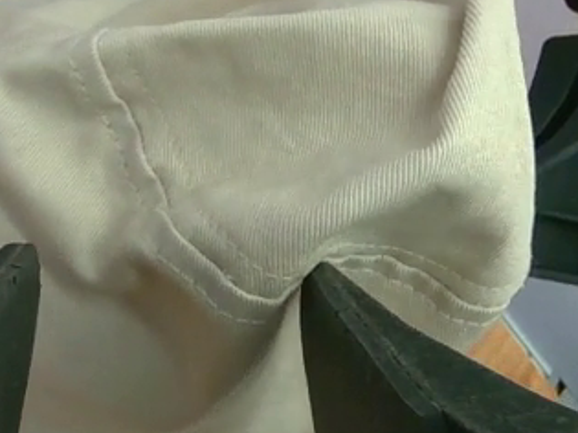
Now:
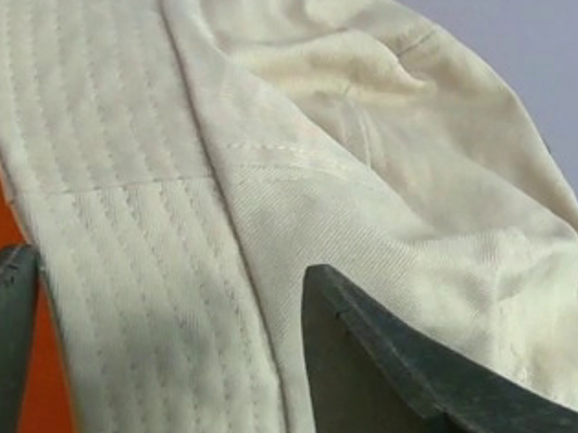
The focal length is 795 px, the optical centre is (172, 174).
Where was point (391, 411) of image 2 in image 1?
on the gripper
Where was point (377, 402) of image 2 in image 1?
on the gripper
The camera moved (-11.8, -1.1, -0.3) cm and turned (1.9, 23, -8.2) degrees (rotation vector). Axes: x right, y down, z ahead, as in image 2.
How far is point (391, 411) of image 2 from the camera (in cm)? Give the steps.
Match in image 1: it moves with the camera, so can't triangulate
Depth ≈ 8.4 cm
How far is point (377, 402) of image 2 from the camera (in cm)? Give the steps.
Match in image 1: it moves with the camera, so can't triangulate
Depth ≈ 9.1 cm
